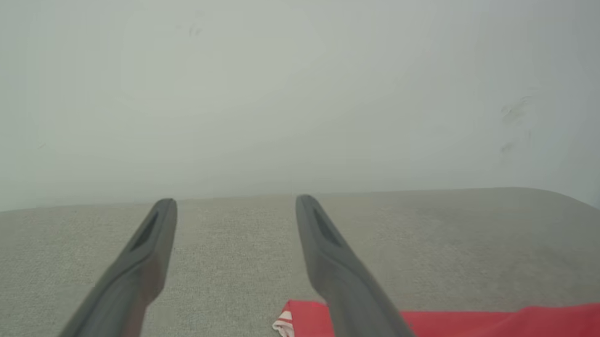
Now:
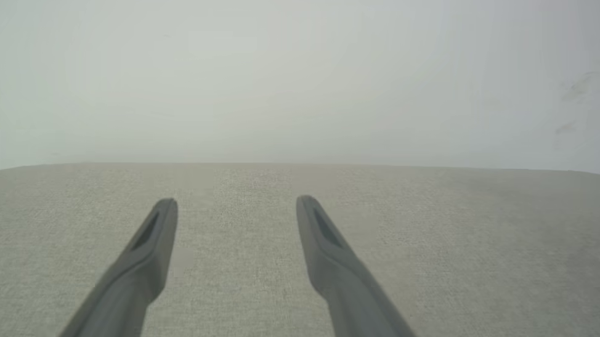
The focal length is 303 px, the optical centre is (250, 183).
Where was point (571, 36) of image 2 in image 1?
[504, 67]
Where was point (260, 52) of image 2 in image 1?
[227, 93]
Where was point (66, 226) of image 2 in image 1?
[46, 275]
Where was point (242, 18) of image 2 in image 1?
[208, 64]
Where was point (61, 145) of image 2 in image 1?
[36, 186]
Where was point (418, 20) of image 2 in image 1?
[367, 60]
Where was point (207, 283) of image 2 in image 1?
[180, 323]
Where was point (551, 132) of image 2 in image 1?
[495, 151]
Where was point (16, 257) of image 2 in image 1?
[0, 309]
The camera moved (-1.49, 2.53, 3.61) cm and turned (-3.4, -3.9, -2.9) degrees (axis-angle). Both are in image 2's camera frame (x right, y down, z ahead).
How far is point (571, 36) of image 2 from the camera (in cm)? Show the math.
Same point in image 1: (504, 67)
Lens distortion: too large to triangulate
Depth ≈ 55.0 cm
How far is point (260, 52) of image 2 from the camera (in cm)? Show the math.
Same point in image 1: (227, 93)
Lens distortion: small
Corrected for the turn = (227, 93) rotated by (3.4, 3.9, 2.9) degrees = (253, 73)
Disparity in y = 73 - 52 = 21 px
Pixels from centre = 73 - 183 = -110 px
Depth = (focal length * move down - pixels from centre * move ahead) / disparity = (303 * 2.53 - (-110) * 3.61) / 21 = (766.59 - (-397.1)) / 21 = 1163.69 / 21 = 55.4 cm
